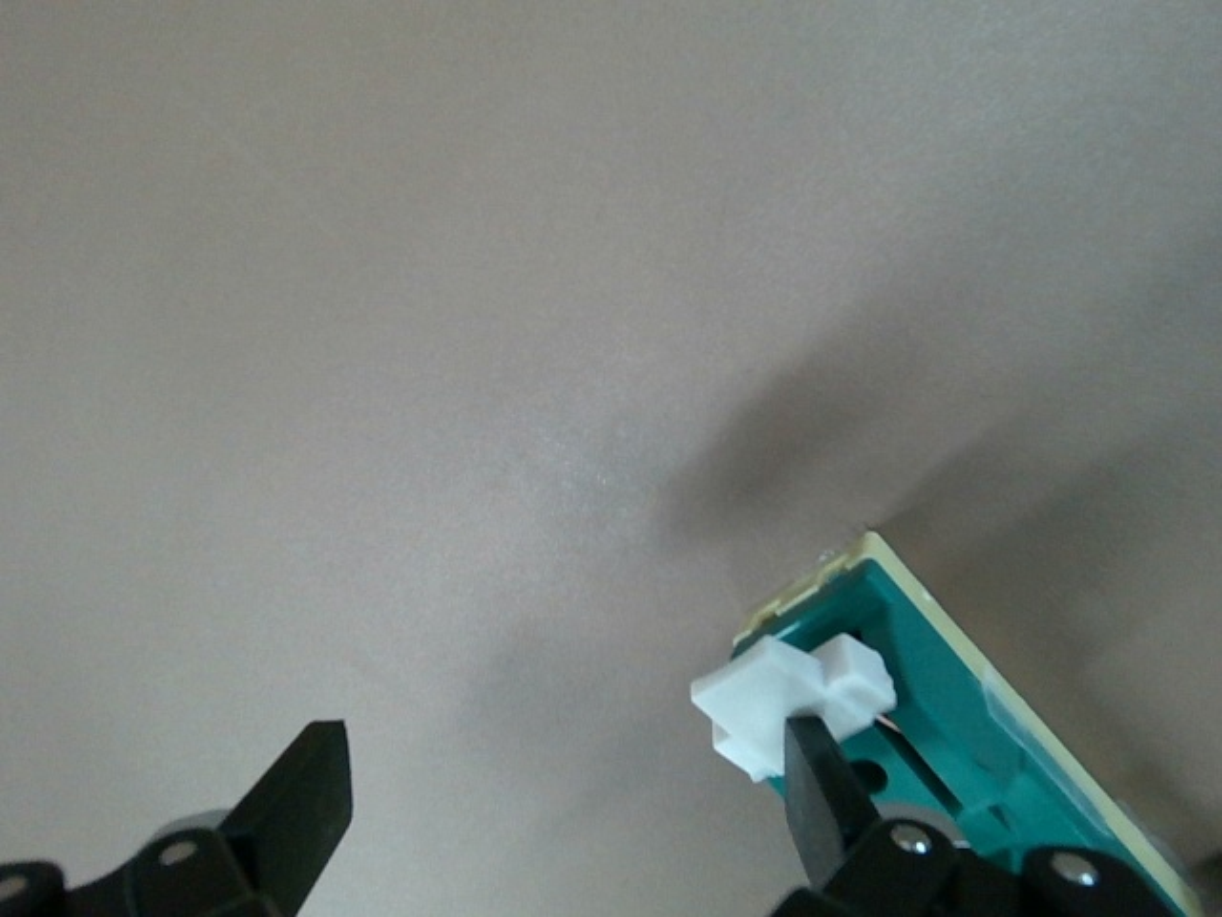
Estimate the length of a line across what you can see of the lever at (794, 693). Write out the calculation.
Real size ≈ 4.2 cm
Edge pixels: (712, 740), (874, 649)
Size in the image = √((874 − 712)² + (740 − 649)²) = 186 px
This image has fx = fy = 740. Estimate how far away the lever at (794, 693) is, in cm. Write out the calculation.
Distance = focal length × real size ÷ size in the image = 740 × 4.2 ÷ 186 = 16.7 cm
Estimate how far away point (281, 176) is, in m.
0.219
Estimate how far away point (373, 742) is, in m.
0.272
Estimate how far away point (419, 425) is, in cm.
22.5
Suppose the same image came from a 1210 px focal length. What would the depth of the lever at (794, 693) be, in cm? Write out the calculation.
Distance = focal length × real size ÷ size in the image = 1210 × 4.2 ÷ 186 = 27.3 cm
